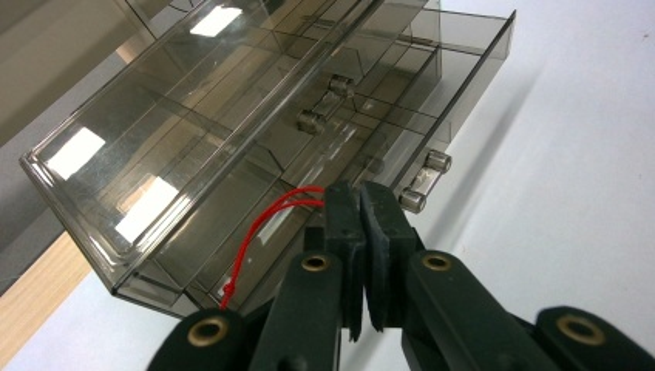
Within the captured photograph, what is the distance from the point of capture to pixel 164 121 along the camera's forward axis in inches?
8.07

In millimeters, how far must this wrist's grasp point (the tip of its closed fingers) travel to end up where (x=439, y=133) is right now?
78

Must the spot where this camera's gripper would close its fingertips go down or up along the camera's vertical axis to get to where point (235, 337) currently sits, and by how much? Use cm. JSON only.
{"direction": "down", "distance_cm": 1.8}

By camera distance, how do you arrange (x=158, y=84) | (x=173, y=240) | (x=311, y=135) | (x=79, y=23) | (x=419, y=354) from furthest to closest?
1. (x=79, y=23)
2. (x=158, y=84)
3. (x=311, y=135)
4. (x=173, y=240)
5. (x=419, y=354)

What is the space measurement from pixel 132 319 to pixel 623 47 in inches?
15.68

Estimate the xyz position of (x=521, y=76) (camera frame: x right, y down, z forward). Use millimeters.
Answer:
(145, -82, 249)

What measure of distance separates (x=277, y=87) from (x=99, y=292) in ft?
0.732

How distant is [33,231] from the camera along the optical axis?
1.347 metres

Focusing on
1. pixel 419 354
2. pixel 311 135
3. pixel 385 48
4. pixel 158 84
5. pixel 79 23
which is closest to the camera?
pixel 419 354

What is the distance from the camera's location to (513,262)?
0.602 feet

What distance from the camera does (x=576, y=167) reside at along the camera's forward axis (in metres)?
0.201

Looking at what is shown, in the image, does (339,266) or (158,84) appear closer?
(339,266)

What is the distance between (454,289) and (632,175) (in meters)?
0.199

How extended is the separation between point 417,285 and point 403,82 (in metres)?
0.190

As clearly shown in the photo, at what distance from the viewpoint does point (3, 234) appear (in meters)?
1.375

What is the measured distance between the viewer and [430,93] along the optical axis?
0.865 ft

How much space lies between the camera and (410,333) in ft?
0.243

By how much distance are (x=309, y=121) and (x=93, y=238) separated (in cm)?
10.3

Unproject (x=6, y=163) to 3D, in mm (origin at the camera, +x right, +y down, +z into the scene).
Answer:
(-1529, -108, 1589)

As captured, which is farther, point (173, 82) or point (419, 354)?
point (173, 82)

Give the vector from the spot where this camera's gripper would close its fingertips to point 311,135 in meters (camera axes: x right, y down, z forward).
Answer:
(-0.018, -0.033, 0.059)

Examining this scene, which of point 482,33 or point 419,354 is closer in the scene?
point 419,354

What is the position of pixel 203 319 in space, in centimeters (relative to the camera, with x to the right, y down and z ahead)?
(-2.2, 2.4, 5.9)

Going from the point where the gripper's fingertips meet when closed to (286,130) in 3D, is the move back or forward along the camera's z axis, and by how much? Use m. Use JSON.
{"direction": "forward", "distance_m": 0.044}

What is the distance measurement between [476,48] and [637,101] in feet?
0.352

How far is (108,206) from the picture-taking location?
0.155m

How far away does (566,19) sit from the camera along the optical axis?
267 mm
